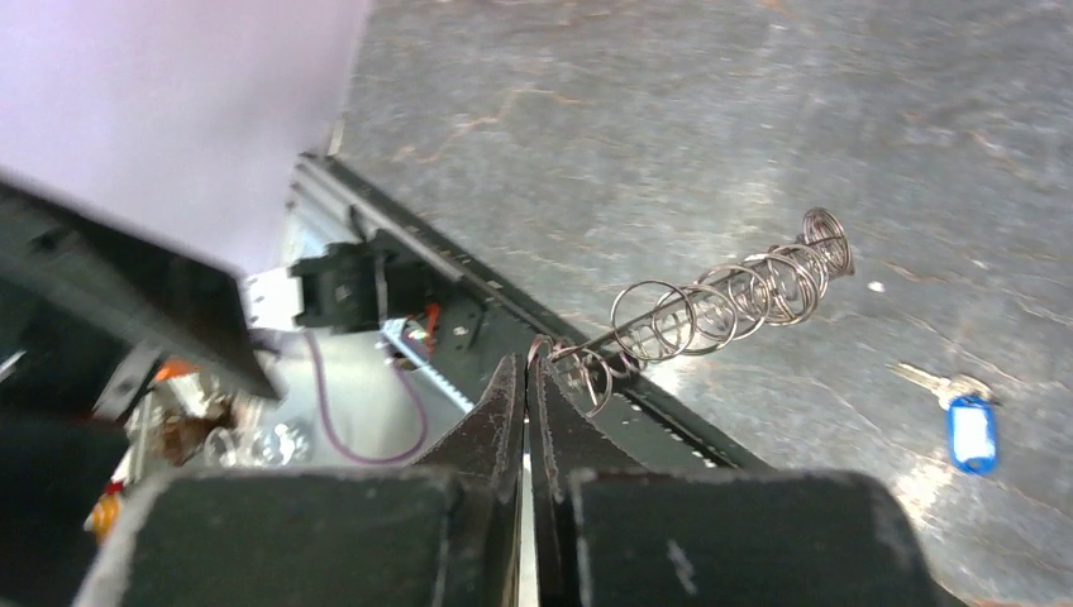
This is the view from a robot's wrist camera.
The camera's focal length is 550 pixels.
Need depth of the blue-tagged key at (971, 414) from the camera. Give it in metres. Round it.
0.33 m
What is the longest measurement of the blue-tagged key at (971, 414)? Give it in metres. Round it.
0.05 m
